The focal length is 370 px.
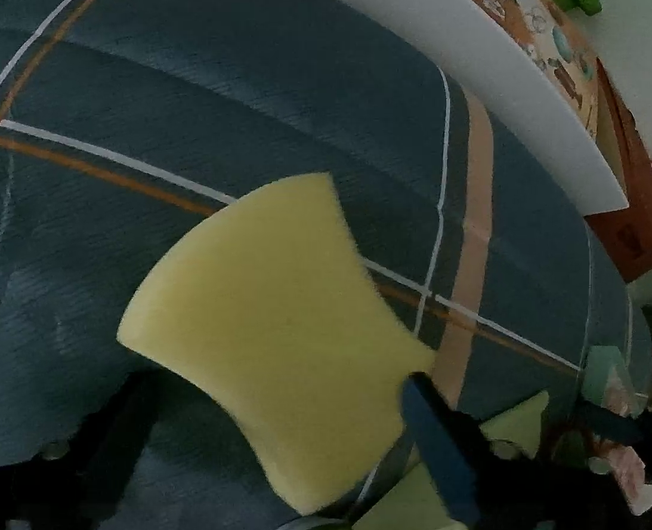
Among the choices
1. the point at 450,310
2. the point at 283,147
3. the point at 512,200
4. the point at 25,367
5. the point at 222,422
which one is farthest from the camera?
the point at 512,200

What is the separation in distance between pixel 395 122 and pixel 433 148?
0.028 m

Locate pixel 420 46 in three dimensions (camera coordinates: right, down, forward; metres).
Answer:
(0.076, -0.163, 0.235)

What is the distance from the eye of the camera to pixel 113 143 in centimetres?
11.0

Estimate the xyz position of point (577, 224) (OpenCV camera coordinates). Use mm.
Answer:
(250, -42, 298)

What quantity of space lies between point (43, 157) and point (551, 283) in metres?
0.320

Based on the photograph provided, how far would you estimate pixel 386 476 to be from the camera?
157 millimetres

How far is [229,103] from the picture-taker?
0.443 ft

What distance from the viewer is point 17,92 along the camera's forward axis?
9.0 cm

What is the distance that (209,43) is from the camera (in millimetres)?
134

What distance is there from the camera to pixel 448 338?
0.598ft

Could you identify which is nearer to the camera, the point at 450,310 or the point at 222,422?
the point at 222,422

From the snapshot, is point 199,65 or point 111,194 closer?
point 111,194

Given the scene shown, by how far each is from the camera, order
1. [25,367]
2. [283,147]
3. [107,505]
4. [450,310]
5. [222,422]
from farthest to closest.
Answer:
[450,310]
[283,147]
[222,422]
[25,367]
[107,505]

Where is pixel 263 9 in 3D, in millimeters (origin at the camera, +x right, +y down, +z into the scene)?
(-27, -130, 151)

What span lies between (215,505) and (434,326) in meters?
0.130

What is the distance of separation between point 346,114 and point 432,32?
13.4 centimetres

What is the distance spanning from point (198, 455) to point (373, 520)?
86mm

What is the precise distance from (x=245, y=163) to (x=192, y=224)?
0.032 metres

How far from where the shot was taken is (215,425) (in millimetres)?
119

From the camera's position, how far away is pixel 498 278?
0.211m

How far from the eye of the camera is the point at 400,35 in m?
0.231

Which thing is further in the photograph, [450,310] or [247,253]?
[450,310]
